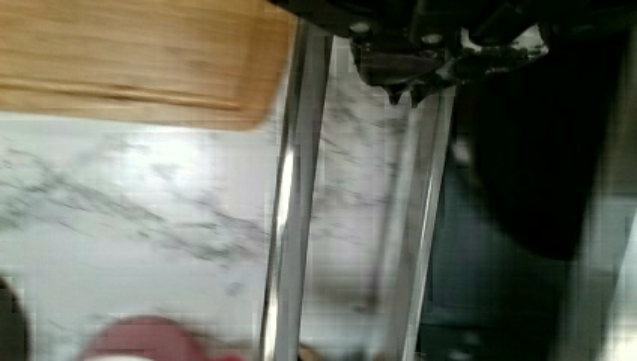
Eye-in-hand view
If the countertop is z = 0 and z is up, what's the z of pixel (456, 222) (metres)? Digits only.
0.040

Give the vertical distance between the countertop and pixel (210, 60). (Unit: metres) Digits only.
0.018

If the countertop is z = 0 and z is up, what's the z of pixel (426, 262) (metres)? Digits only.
0.042

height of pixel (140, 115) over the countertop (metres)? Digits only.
0.017

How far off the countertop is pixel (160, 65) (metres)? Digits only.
0.019

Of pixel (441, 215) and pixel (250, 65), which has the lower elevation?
pixel (250, 65)

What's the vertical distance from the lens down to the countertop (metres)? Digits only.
0.361

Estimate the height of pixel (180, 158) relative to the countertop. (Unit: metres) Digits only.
0.000

